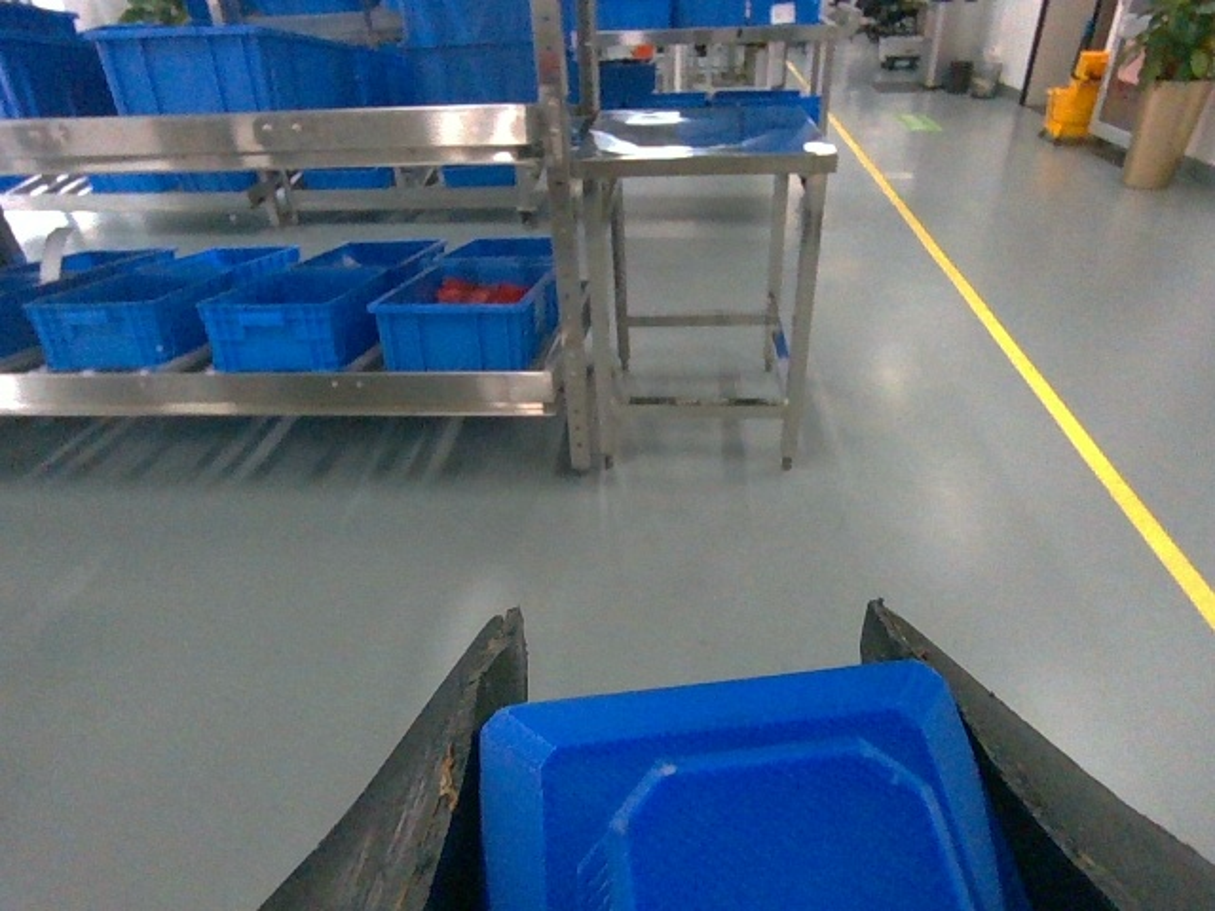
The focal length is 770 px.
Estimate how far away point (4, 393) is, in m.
1.81
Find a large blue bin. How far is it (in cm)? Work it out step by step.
Position in the image: (859, 748)
Endpoints: (483, 786), (980, 786)
Apparent size = 980 − 483 = 497 px
Actual size ≈ 4.6 cm
Depth = focal length × actual size ÷ apparent size = 770 × 4.6 ÷ 497 = 7.1 cm
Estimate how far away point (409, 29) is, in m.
1.77
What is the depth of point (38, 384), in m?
1.79
